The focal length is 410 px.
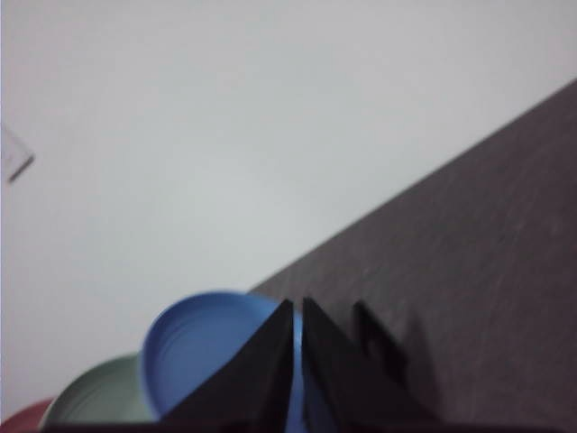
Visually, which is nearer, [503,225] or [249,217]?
[503,225]

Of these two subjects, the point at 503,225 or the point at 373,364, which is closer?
the point at 373,364

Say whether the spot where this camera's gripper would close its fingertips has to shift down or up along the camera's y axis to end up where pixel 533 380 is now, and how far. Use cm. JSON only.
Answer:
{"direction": "down", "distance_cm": 8.8}

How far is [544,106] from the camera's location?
634 mm

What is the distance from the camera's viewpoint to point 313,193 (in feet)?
2.481

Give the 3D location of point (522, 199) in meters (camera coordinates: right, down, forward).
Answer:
(0.262, -0.018, 0.472)

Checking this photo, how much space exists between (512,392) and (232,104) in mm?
597

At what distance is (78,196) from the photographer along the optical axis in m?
0.809

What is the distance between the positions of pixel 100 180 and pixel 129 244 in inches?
5.43

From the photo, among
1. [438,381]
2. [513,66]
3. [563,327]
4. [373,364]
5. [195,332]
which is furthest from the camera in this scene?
[513,66]

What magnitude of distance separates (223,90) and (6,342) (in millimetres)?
800

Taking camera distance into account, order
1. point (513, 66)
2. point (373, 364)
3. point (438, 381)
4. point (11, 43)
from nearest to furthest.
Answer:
1. point (373, 364)
2. point (438, 381)
3. point (513, 66)
4. point (11, 43)

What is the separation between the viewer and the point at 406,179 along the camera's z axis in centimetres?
72.8

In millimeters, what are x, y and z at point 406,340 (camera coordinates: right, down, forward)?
(111, 126, 409)

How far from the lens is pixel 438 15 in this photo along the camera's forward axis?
63.2 cm

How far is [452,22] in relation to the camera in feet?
2.077

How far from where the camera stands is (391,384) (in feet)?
0.249

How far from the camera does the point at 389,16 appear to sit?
2.105 feet

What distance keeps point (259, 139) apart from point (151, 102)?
0.203 m

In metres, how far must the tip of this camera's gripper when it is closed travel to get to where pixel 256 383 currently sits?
0.047

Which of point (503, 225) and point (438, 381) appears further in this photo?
point (503, 225)

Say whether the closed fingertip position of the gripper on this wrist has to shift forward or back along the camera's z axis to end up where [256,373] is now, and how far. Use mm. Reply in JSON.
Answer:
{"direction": "back", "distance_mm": 43}

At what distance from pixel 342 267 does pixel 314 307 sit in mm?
528

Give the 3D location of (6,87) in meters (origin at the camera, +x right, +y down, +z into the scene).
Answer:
(-0.533, -0.235, 0.749)

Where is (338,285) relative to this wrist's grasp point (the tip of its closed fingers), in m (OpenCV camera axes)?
(0.062, 0.073, 0.472)

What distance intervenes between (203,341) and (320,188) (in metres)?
0.431

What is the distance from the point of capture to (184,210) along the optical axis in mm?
796
